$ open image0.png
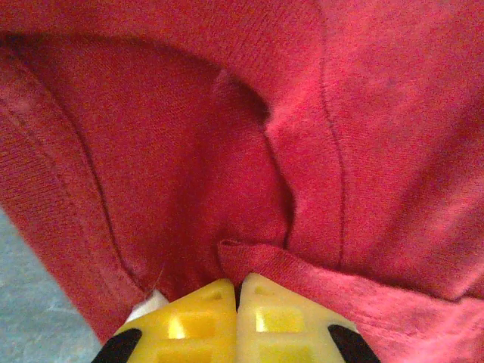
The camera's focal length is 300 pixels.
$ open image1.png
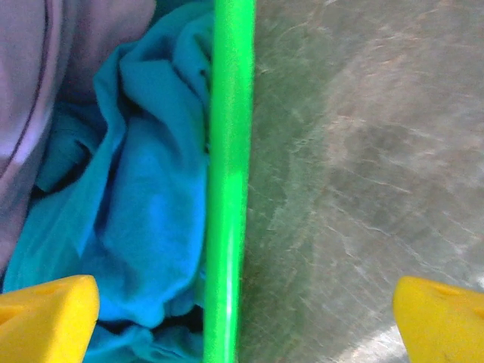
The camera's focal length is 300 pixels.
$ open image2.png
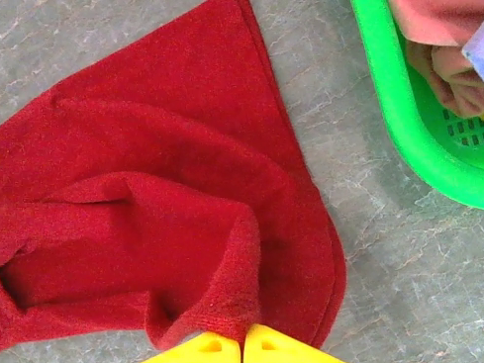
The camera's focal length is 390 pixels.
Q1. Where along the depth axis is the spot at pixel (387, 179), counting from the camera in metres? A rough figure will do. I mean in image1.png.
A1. ~0.18 m

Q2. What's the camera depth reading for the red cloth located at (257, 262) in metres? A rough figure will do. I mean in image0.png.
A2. ~0.09 m

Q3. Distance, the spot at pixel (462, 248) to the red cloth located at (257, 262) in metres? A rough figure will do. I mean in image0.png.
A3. ~0.08 m

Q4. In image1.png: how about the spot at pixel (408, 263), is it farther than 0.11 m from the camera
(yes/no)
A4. yes

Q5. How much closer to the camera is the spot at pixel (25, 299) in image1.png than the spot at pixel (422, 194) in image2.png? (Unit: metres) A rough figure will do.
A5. 0.20 m

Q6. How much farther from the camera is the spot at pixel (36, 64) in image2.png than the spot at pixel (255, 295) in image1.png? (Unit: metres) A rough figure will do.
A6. 0.16 m

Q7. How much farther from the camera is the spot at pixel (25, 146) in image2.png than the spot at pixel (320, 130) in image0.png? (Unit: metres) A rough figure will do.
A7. 0.29 m

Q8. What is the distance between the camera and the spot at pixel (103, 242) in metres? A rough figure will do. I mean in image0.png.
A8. ~0.08 m

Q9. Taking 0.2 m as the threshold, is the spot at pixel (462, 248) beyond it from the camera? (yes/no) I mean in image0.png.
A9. no

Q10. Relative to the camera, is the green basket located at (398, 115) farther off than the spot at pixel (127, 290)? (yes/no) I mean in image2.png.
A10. no

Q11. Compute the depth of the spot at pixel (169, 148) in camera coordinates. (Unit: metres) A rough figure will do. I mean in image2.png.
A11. ~0.32 m

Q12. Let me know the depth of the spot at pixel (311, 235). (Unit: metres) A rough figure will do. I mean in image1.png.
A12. ~0.21 m

